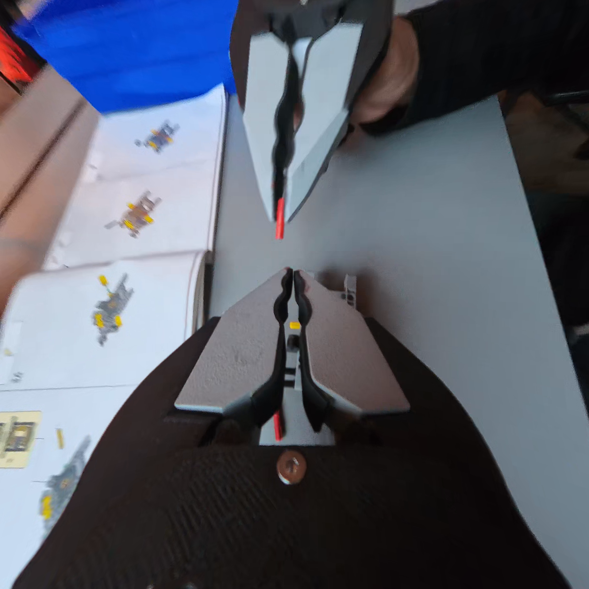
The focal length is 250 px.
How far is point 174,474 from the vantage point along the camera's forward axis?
4.9 cm

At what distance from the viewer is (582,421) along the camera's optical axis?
0.473 ft

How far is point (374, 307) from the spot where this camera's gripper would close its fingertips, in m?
0.08

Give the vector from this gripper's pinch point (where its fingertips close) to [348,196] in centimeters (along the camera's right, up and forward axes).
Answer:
(5.2, 7.9, 8.5)

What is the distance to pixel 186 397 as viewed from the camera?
0.07 meters

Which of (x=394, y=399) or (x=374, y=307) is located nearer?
(x=394, y=399)

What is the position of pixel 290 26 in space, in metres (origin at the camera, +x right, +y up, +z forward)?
(-0.003, 0.153, 0.141)

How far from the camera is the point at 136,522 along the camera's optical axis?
4.3 centimetres

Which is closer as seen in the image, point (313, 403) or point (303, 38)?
point (313, 403)

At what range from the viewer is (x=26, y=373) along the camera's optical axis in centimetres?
21.3

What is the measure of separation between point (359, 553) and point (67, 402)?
25.3 cm

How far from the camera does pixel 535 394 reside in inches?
6.03

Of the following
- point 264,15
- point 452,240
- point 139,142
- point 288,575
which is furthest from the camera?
point 139,142

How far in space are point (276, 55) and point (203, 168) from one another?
0.17 m

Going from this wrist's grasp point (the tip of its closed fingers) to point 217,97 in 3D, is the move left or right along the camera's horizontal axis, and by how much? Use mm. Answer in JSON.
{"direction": "left", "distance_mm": 103}

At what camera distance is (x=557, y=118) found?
1.06 metres

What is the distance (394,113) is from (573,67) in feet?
0.63

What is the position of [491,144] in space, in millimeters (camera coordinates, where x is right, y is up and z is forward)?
(185, 141, 232)

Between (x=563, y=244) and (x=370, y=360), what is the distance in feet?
0.90

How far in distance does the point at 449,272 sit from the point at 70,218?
400 mm

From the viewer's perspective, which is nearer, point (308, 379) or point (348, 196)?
point (308, 379)

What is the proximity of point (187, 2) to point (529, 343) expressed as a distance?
17.10 inches

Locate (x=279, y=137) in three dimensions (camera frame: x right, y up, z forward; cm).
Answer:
(-0.8, 9.0, 14.2)

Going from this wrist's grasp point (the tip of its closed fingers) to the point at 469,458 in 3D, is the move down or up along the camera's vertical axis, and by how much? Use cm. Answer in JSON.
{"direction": "down", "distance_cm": 5.1}

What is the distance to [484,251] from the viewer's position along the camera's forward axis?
0.19m

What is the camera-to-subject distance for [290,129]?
0.17 meters

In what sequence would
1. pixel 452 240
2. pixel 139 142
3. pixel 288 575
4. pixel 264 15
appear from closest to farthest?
pixel 288 575
pixel 264 15
pixel 452 240
pixel 139 142
